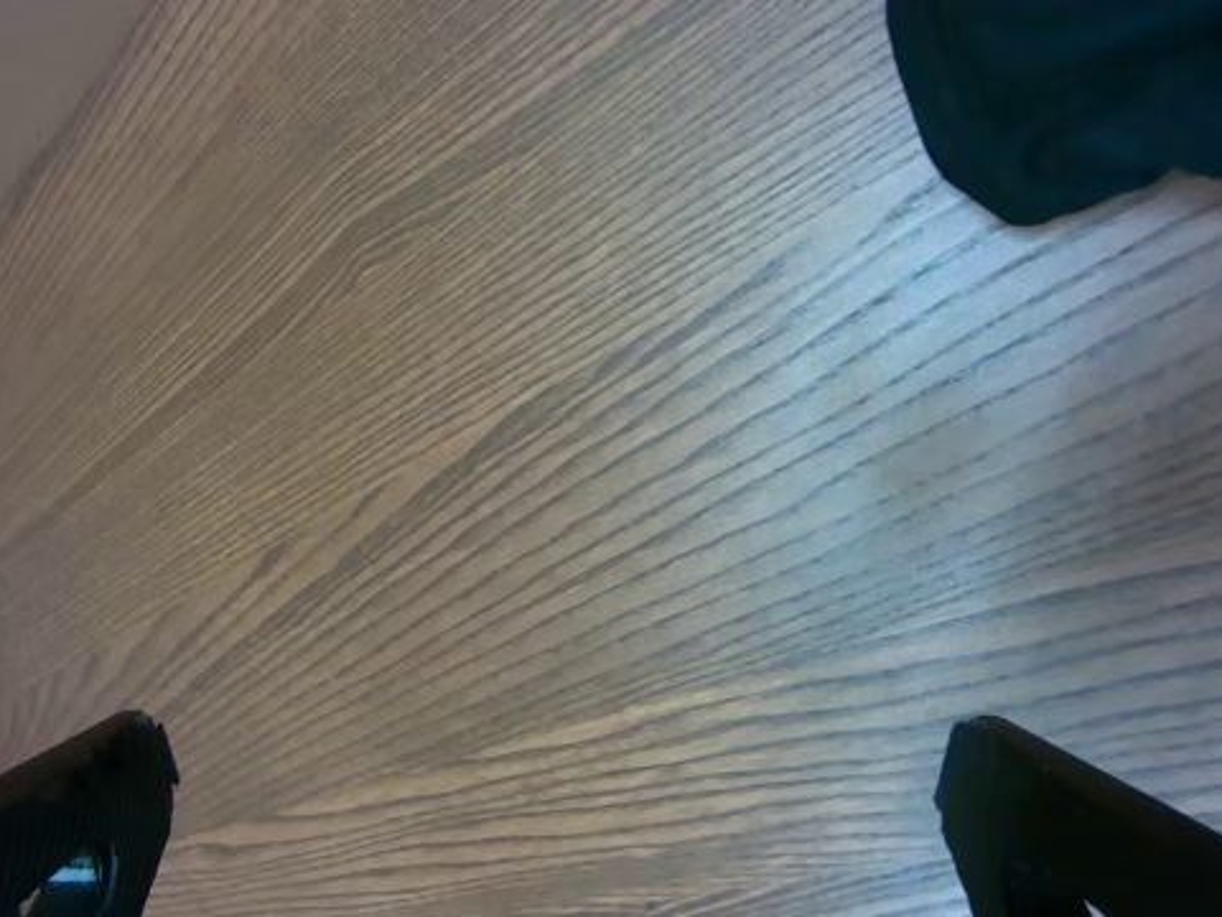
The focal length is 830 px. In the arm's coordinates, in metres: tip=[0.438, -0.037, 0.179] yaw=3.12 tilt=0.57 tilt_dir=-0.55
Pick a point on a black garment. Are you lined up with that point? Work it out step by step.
Black garment: at (1075, 92)
Spot straight below the gripper: (849, 487)
Offset right in the image ≈ 0.051 m
Offset up in the image ≈ 0.103 m
Image right, in the arm's axes = (cos(yaw), sin(yaw)) = (cos(3.12), sin(3.12)) = (-1.000, 0.022)
Image up, in the arm's axes = (-sin(yaw), cos(yaw)) = (-0.022, -1.000)
Move = offset right * image right + offset up * image up = 0.051 * (-1.000, 0.022) + 0.103 * (-0.022, -1.000) = (-0.053, -0.102) m
Goal = tip + move = (0.438, -0.037) + (-0.053, -0.102) = (0.385, -0.139) m
Distance to move = sqrt((-0.053)^2 + (-0.102)^2) = 0.115 m
Lined up (within 0.02 m)? 0.115 >= 0.02, so no
